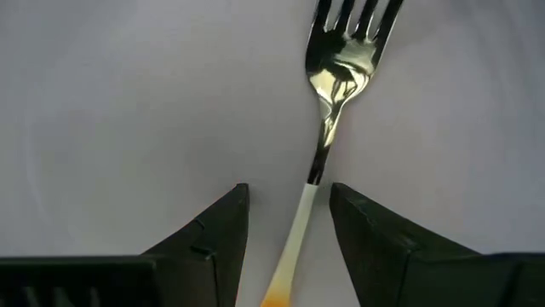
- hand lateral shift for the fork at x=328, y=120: Right by 1.2 centimetres
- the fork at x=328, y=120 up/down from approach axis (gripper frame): Up by 2.9 centimetres
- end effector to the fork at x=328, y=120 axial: 1.0 centimetres
